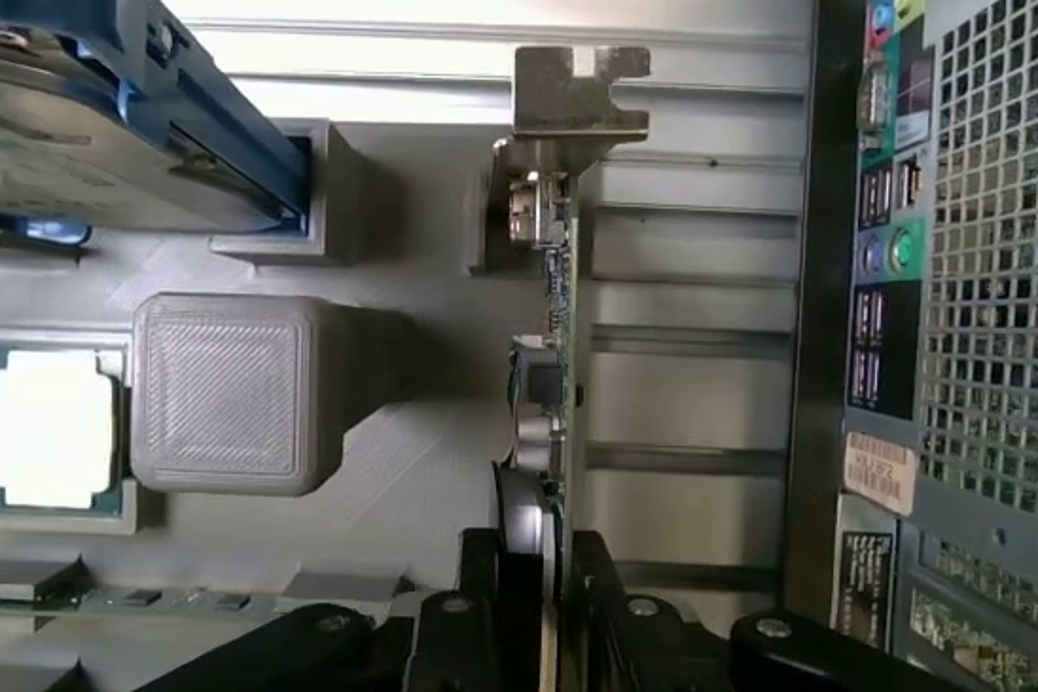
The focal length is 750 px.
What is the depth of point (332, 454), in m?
0.113
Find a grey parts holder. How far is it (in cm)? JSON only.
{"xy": [254, 387], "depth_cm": 10.5}
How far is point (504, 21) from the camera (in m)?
0.250
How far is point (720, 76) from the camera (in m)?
0.248
